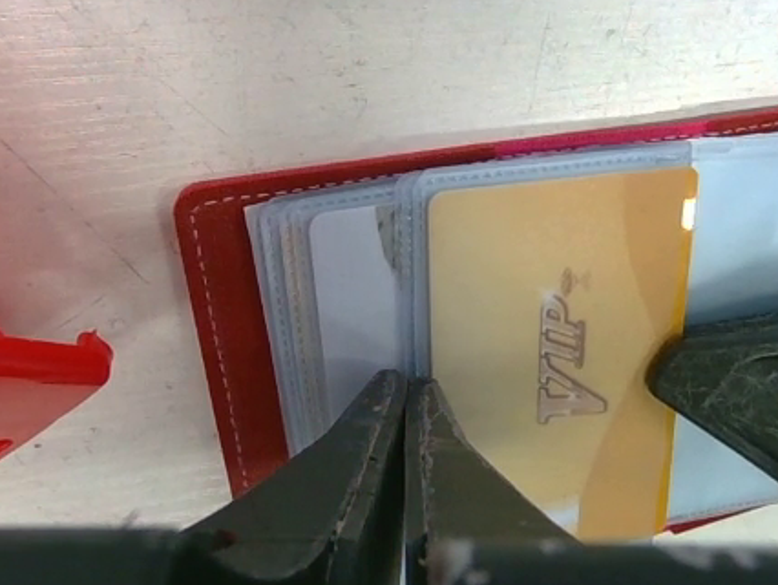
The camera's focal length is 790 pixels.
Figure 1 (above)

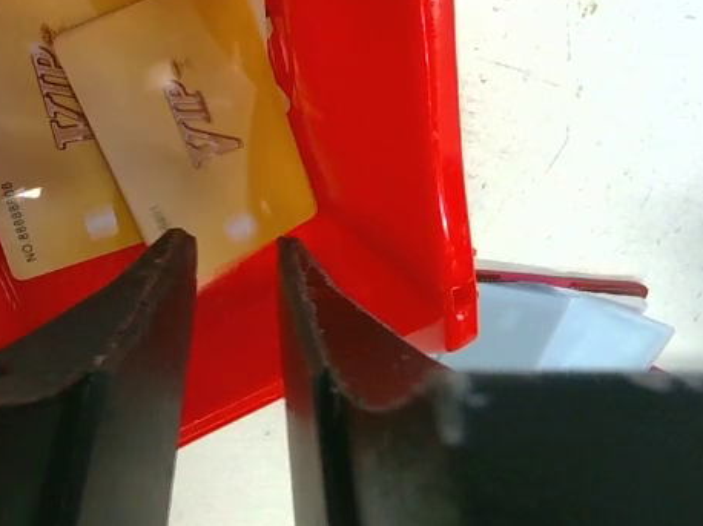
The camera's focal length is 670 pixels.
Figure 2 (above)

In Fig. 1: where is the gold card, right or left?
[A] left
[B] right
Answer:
[B]
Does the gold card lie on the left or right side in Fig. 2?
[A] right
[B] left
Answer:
[B]
